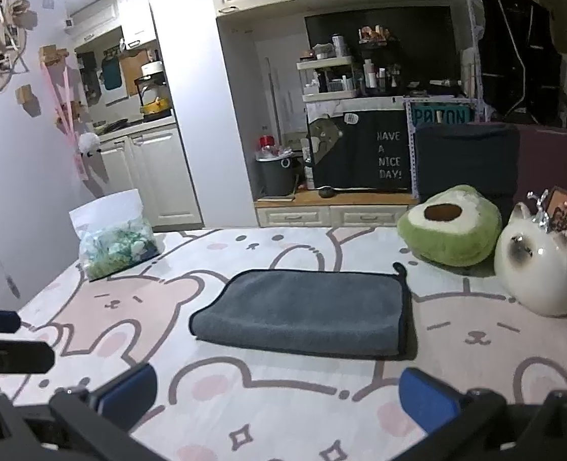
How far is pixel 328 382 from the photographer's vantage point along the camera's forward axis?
0.411 m

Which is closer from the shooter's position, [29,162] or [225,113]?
[29,162]

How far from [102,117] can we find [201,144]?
139.2 cm

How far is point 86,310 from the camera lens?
647 millimetres

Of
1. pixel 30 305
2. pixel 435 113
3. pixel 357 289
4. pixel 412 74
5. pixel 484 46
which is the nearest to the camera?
pixel 357 289

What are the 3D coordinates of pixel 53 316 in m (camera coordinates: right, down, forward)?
(-0.468, 0.160, 0.647)

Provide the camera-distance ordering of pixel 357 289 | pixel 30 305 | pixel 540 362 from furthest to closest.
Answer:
pixel 30 305 → pixel 357 289 → pixel 540 362

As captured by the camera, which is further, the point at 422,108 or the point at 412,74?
the point at 412,74

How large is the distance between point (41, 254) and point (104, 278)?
0.513m

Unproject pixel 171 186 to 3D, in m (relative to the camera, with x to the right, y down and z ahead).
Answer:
(-0.821, -0.335, 2.678)

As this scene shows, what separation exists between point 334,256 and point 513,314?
33.2 centimetres

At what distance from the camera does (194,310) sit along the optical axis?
0.594 m

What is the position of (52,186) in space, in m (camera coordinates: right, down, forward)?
(-0.786, -0.174, 1.111)

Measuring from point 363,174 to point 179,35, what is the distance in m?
1.466

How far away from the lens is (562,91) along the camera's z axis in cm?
153.1

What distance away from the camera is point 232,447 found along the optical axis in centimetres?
34.5

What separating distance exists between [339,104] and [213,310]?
73.59 inches

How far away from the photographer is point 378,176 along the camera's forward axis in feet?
7.382

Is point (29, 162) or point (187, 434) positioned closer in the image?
point (187, 434)

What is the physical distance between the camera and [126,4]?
210.9 cm

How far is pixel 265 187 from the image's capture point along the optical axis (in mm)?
2580

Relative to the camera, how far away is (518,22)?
1452 mm

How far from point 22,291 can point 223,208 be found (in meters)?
1.716
